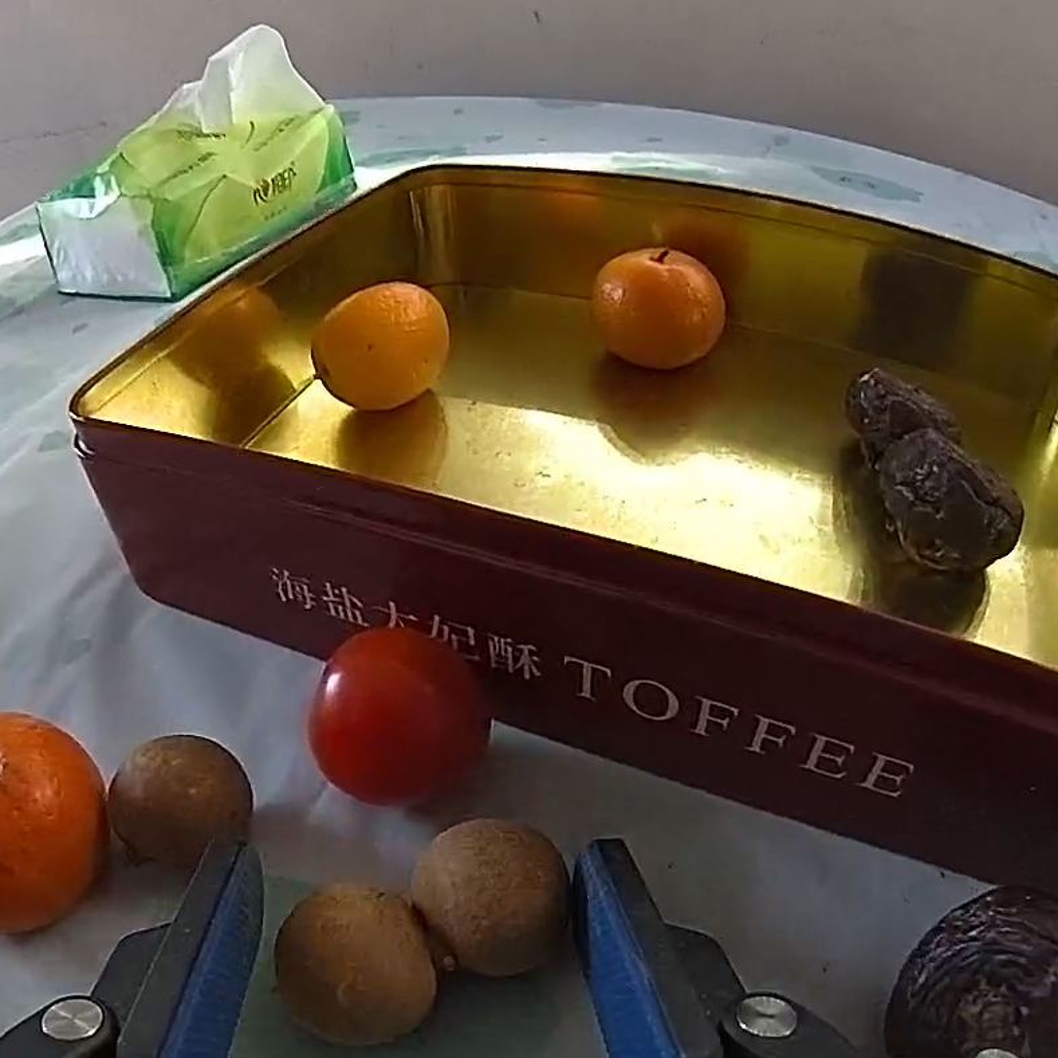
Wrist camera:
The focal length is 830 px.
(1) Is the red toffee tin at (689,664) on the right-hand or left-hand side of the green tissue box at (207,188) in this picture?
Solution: Right.
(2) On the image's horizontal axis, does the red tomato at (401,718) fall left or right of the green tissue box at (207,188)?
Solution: Right.
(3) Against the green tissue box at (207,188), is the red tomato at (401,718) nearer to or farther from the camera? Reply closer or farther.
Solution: Closer.
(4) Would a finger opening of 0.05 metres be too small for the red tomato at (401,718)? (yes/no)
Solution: No.
